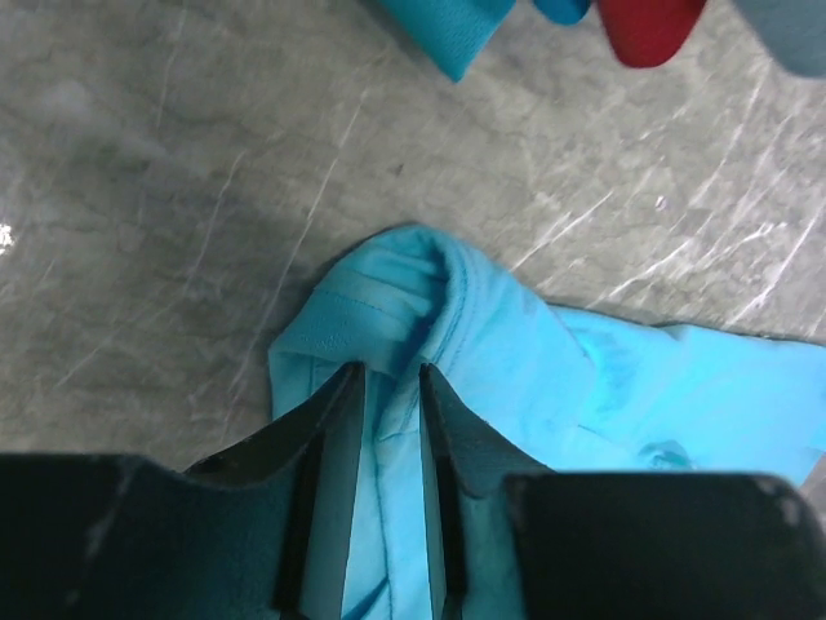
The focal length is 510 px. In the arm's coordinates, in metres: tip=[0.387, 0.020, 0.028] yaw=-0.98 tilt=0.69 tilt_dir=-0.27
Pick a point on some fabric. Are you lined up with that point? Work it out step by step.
Fabric: pixel (647, 31)
Where the gripper would land if it went straight down: (390, 372)
Error right in the picture ≈ 0.041 m
Error up in the picture ≈ 0.088 m
Picture right, in the arm's axes = (cos(yaw), sin(yaw)) = (cos(-0.98), sin(-0.98)) = (0.557, -0.830)
Picture up, in the arm's axes = (-sin(yaw), cos(yaw)) = (0.830, 0.557)
Move = error right × picture right + error up × picture up = 0.041 × (0.557, -0.830) + 0.088 × (0.830, 0.557) = (0.096, 0.015) m
New position = tip + move = (0.387, 0.020) + (0.096, 0.015) = (0.483, 0.035) m
Distance to move = √(0.096² + 0.015²) = 0.097 m
Lined up (within 0.02 m)? 0.097 ≥ 0.02, so no
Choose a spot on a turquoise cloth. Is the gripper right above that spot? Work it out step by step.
Turquoise cloth: pixel (589, 390)
Where the gripper would land if it went straight down: (390, 372)
Error right in the picture ≈ 0.100 m
Error up in the picture ≈ -0.044 m
Picture right, in the arm's axes = (cos(yaw), sin(yaw)) = (cos(-0.98), sin(-0.98)) = (0.557, -0.830)
Picture up, in the arm's axes = (-sin(yaw), cos(yaw)) = (0.830, 0.557)
Move = error right × picture right + error up × picture up = 0.100 × (0.557, -0.830) + (-0.044) × (0.830, 0.557) = (0.019, -0.108) m
New position = tip + move = (0.387, 0.020) + (0.019, -0.108) = (0.406, -0.088) m
Distance to move = √(0.019² + (-0.108)²) = 0.110 m
Lined up (within 0.02 m)? 0.110 ≥ 0.02, so no
